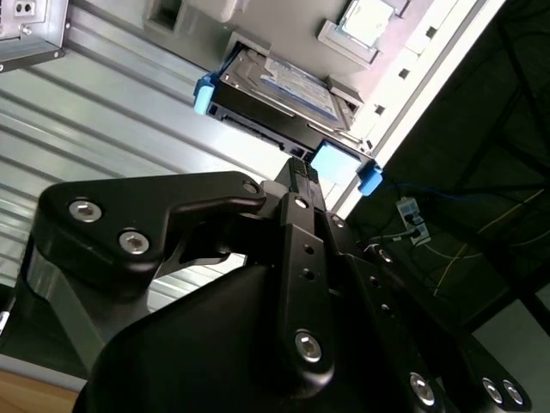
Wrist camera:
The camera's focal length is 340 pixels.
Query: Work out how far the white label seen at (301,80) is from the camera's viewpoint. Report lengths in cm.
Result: 27.4
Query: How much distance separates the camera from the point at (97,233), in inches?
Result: 2.7
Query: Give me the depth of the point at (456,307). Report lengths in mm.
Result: 1614
